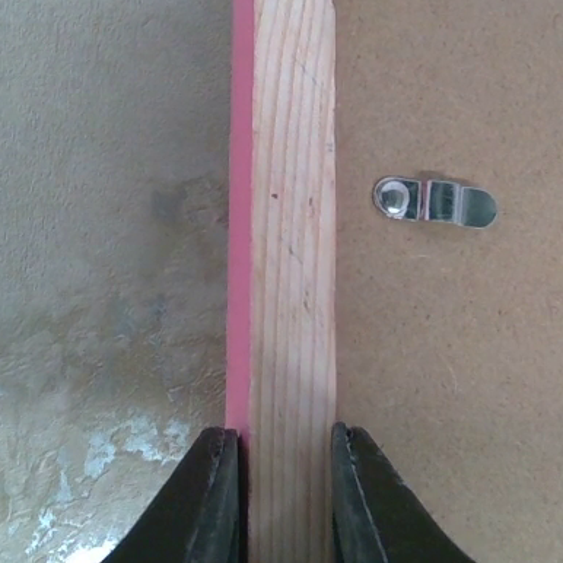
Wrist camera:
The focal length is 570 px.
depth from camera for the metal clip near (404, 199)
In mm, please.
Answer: About 151 millimeters from the camera.
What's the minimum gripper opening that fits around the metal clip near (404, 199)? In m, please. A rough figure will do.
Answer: roughly 0.01 meters
